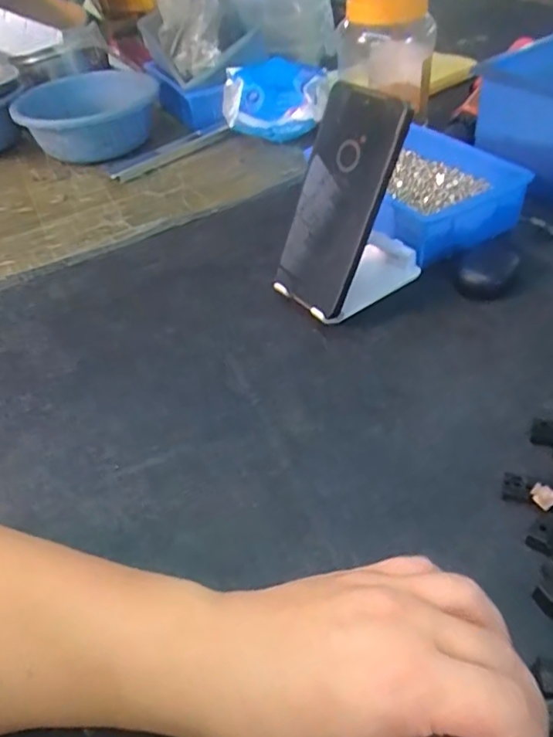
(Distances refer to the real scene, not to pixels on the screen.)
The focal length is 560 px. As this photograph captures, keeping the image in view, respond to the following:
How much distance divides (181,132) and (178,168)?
0.121 m

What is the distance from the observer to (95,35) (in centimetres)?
94.9

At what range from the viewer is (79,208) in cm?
69.1

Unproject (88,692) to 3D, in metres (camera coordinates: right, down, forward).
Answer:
(-0.078, 0.134, 0.232)

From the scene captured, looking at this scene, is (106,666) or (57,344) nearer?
(106,666)

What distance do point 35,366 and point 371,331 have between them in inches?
11.13

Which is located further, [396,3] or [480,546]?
[396,3]

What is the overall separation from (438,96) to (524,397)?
0.617 m

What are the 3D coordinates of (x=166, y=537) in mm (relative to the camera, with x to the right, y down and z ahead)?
(-67, 103, 342)

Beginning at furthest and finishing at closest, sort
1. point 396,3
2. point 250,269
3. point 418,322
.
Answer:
1. point 396,3
2. point 250,269
3. point 418,322

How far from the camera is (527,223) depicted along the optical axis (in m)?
0.560

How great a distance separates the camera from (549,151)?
0.562 metres

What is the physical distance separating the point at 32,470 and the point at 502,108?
0.573 m

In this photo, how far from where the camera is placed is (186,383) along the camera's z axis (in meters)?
0.440

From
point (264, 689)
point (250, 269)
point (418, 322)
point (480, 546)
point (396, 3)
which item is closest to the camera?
point (264, 689)

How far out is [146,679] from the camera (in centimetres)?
22.6

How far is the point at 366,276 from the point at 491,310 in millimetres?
112

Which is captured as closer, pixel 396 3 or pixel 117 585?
pixel 117 585

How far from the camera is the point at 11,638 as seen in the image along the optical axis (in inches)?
9.24

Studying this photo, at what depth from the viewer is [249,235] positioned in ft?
1.967

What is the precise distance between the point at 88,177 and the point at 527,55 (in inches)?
22.37

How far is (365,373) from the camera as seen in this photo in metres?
0.428

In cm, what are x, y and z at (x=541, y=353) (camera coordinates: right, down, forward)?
(20.1, -1.1, 42.5)
